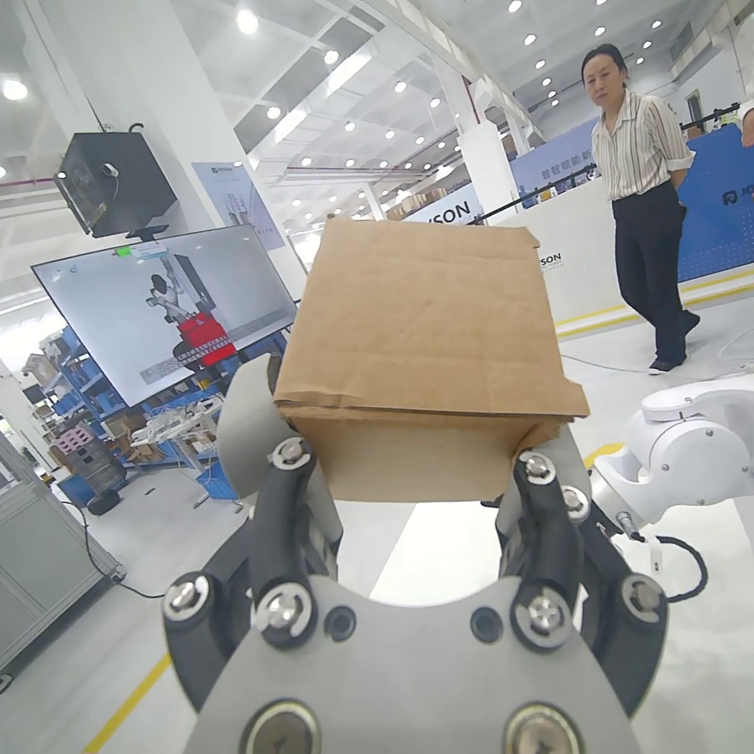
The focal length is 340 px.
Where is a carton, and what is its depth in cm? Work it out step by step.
Position in the image: (422, 321)
Edges: (284, 359), (562, 367)
Apparent size = √((562 − 284)² + (367 − 359)²) = 278 px
Real size ≈ 7.6 cm
Depth = focal length × real size / apparent size = 340 × 7.6 / 278 = 9.3 cm
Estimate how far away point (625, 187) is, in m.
1.63
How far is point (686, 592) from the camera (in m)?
0.43
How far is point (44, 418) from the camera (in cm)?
401.4
